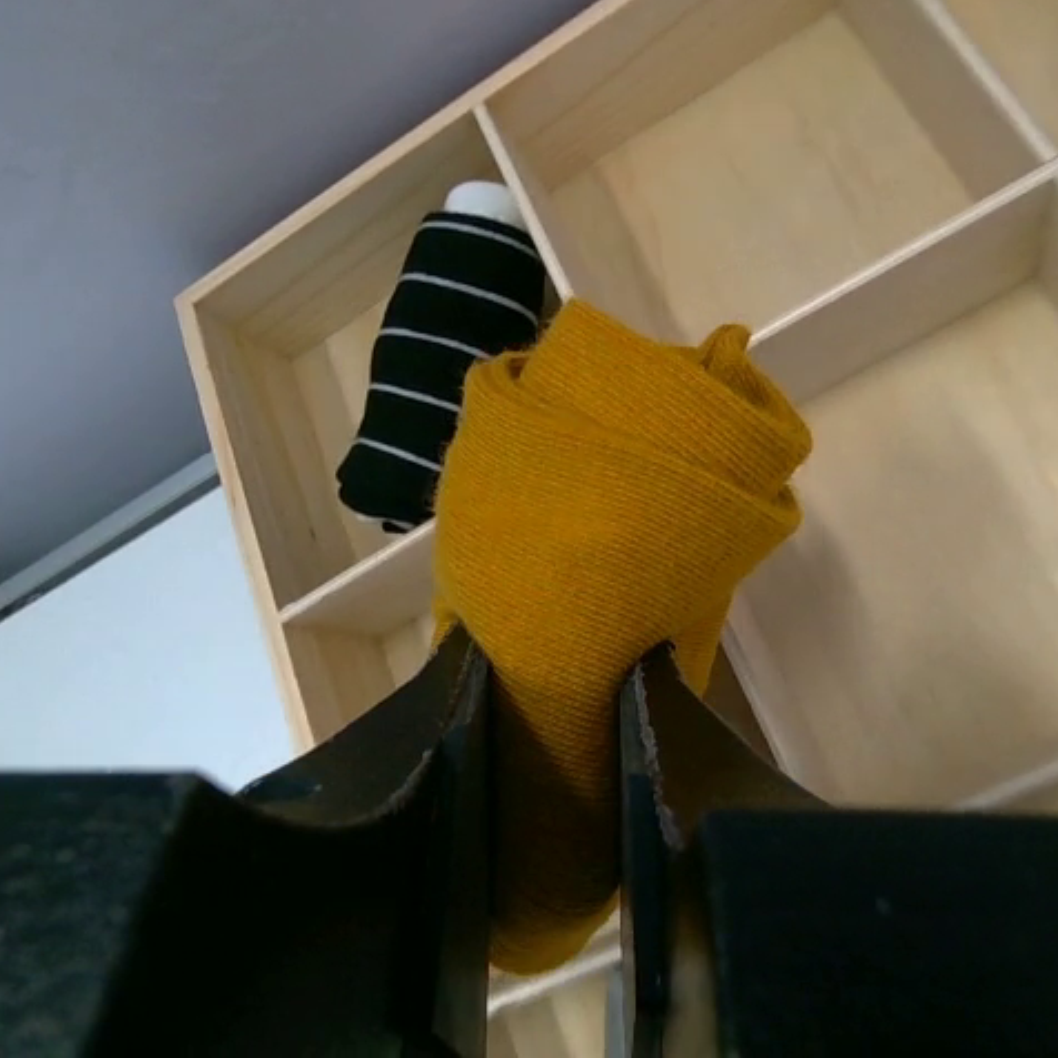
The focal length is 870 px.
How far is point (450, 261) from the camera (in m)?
0.233
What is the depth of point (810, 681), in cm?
22.1
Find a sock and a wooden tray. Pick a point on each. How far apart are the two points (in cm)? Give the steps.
Sock: pixel (467, 296), depth ≈ 23.3 cm
Wooden tray: pixel (1012, 223), depth ≈ 19.3 cm
Difference in the image plane ≈ 12.8 cm
Depth difference = 23.3 - 19.3 = 4.0 cm
Straight-line distance = sqrt(difference in the image plane^2 + depth difference^2) = sqrt(12.8^2 + 4.0^2) = 13.4 cm
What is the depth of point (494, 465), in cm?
12.0
